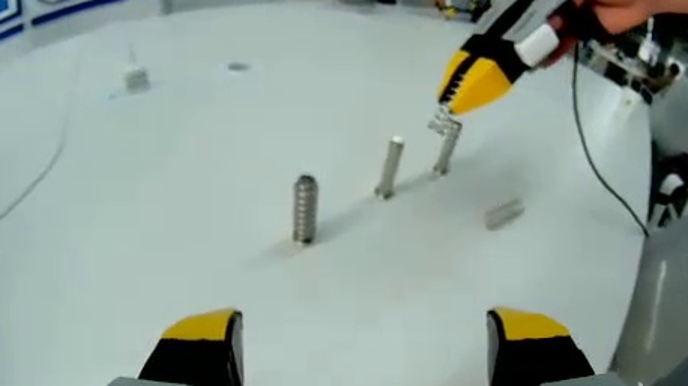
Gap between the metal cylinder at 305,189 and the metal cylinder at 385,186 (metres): 0.08
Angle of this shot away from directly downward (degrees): 48
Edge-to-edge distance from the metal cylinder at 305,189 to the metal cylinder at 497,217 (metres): 0.15
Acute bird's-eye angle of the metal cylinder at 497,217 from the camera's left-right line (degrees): 25
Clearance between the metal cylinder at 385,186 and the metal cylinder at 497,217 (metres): 0.09
